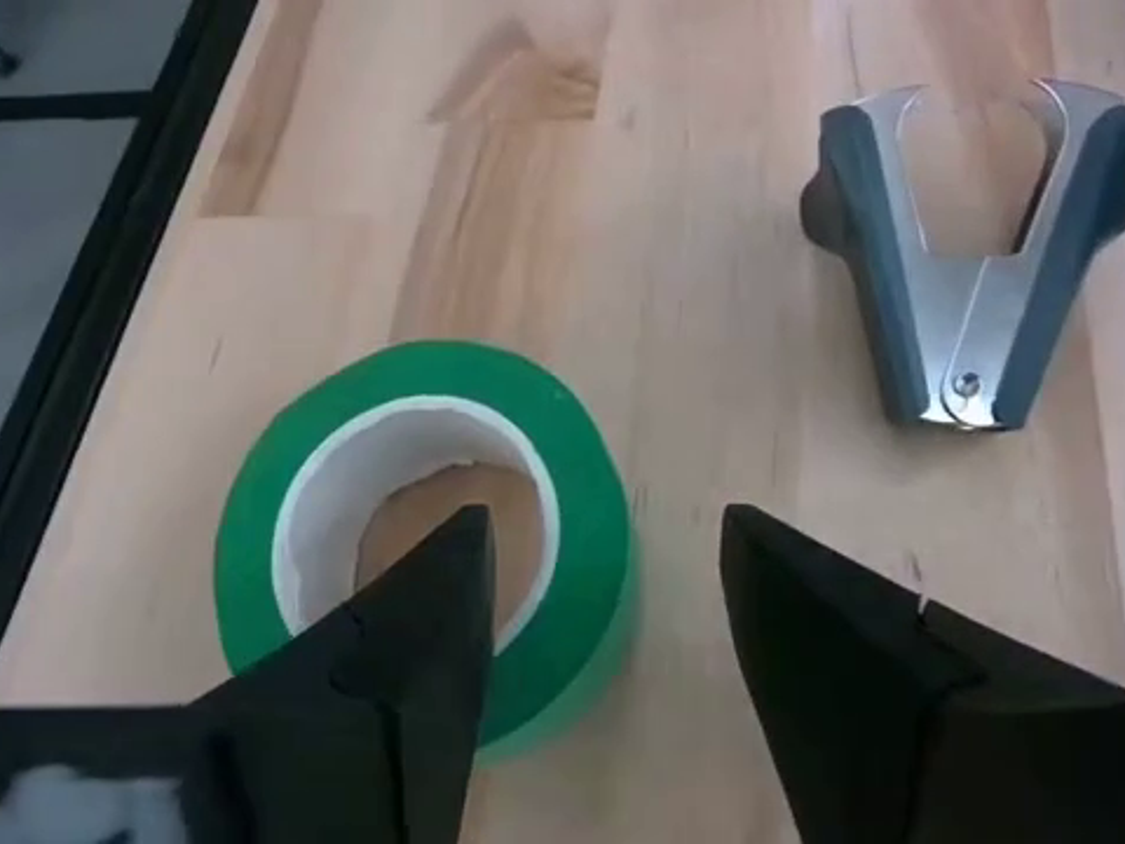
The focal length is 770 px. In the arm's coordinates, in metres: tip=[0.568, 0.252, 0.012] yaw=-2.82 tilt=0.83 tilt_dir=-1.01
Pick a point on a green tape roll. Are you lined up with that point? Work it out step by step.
Green tape roll: at (589, 545)
Spot straight below the gripper: (624, 551)
Offset right in the picture: about -0.003 m
Offset up in the picture: about -0.002 m
Picture right, in the arm's axes = (cos(yaw), sin(yaw)) = (cos(-2.82), sin(-2.82)) = (-0.949, -0.316)
Picture up, in the arm's axes = (-sin(yaw), cos(yaw)) = (0.316, -0.949)
Move = offset right * picture right + offset up * picture up = -0.003 * (-0.949, -0.316) + (-0.002) * (0.316, -0.949) = (0.002, 0.003) m
New position = tip + move = (0.568, 0.252) + (0.002, 0.003) = (0.570, 0.255) m
Distance to move = sqrt(0.002^2 + 0.003^2) = 0.004 m
Lined up (within 0.02 m)? 0.004 < 0.02, so yes
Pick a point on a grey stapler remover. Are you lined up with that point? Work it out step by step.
Grey stapler remover: at (971, 270)
Spot straight below the gripper: (624, 551)
Offset right in the picture: about 0.054 m
Offset up in the picture: about 0.039 m
Picture right, in the arm's axes = (cos(yaw), sin(yaw)) = (cos(-2.82), sin(-2.82)) = (-0.949, -0.316)
Picture up, in the arm's axes = (-sin(yaw), cos(yaw)) = (0.316, -0.949)
Move = offset right * picture right + offset up * picture up = 0.054 * (-0.949, -0.316) + 0.039 * (0.316, -0.949) = (-0.039, -0.054) m
New position = tip + move = (0.568, 0.252) + (-0.039, -0.054) = (0.529, 0.198) m
Distance to move = sqrt((-0.039)^2 + (-0.054)^2) = 0.067 m
Lined up (within 0.02 m)? 0.067 >= 0.02, so no
